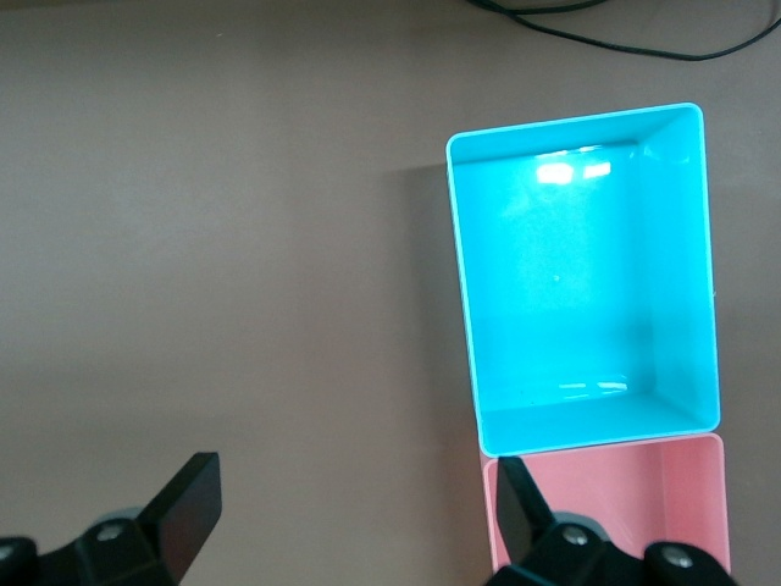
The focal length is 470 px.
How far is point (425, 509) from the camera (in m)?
0.580
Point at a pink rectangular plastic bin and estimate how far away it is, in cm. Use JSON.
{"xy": [657, 488], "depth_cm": 56.2}
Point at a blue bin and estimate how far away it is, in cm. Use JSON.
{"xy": [581, 213], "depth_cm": 54.1}
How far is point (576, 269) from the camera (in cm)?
54.8
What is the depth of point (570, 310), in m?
0.553
